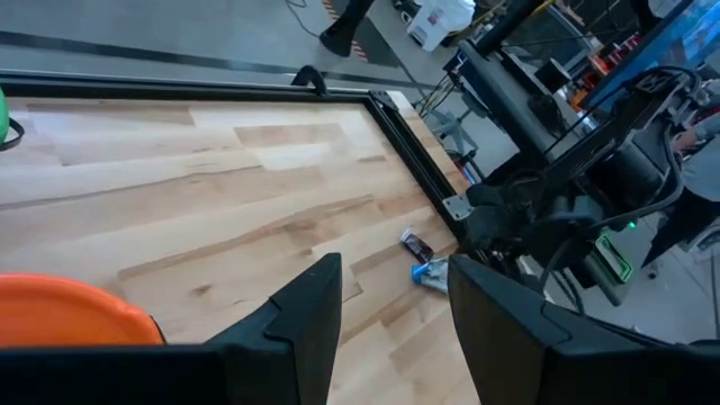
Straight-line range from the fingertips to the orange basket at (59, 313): 223 mm.
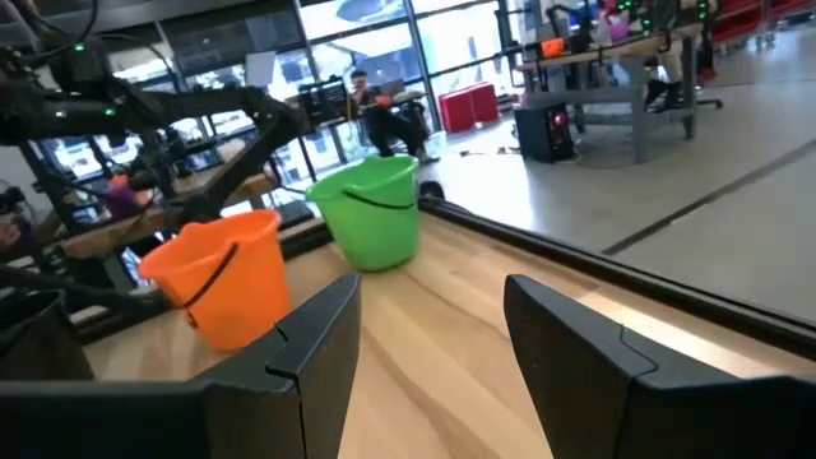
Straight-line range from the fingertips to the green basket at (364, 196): 421 mm.
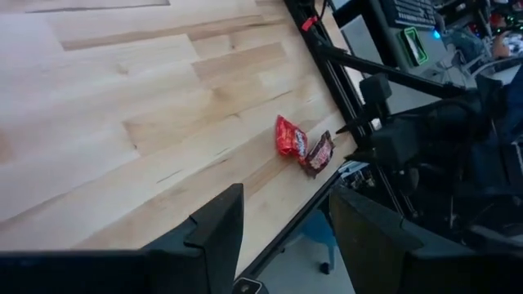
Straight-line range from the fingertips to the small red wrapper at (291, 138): 337 mm.
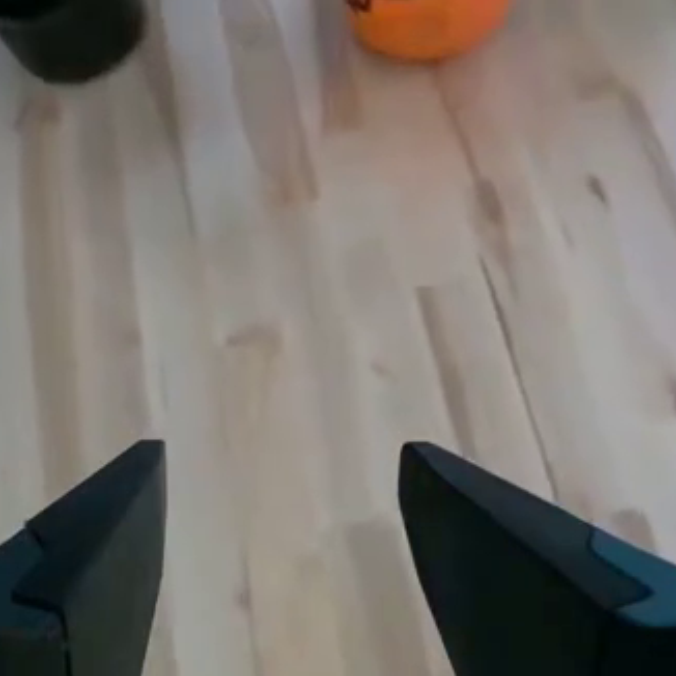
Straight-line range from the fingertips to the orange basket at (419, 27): 423 mm.
